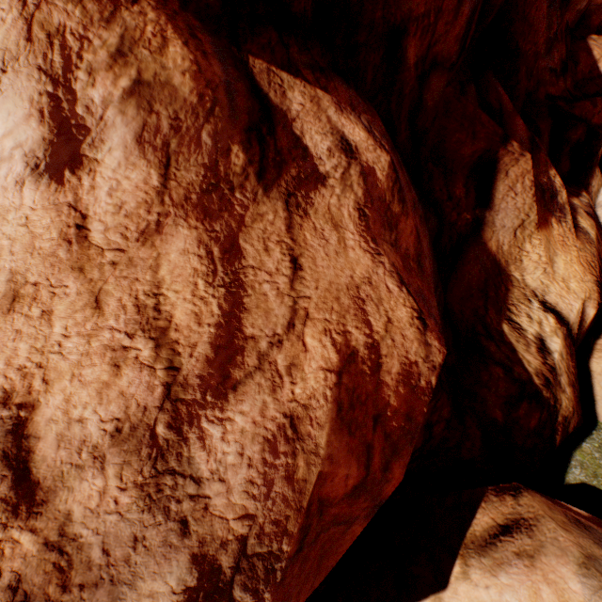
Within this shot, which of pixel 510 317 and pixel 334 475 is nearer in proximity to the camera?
pixel 334 475

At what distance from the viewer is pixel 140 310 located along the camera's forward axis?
1.78 meters

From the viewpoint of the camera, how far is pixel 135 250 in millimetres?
1896

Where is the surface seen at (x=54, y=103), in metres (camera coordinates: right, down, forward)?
(-1.54, -1.23, 1.88)

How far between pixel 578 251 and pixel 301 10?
5.80 m

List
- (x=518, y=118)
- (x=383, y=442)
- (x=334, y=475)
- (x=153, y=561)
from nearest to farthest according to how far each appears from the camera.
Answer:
(x=153, y=561)
(x=334, y=475)
(x=383, y=442)
(x=518, y=118)

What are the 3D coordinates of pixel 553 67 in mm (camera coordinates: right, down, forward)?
(7060, -6534, 8414)

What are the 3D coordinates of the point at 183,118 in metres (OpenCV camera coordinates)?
(-0.83, -1.28, 2.12)

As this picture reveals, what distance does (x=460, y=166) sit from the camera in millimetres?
4715

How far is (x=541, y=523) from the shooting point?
2.51m

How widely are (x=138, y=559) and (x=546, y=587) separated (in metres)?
2.75

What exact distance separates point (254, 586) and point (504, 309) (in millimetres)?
4870

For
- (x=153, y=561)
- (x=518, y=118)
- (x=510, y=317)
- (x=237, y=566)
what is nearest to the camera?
(x=153, y=561)

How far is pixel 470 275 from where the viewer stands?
4.55 meters

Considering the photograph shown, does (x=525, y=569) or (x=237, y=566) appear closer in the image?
(x=237, y=566)

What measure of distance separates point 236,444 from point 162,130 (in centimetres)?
209

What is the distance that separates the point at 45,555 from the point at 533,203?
671cm

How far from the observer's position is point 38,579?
128cm

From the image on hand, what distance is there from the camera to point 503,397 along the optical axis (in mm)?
4125

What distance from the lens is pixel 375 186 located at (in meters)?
2.94

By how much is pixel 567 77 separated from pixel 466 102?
7.31m

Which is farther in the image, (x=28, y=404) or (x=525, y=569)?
(x=525, y=569)

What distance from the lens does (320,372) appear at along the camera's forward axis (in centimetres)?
202
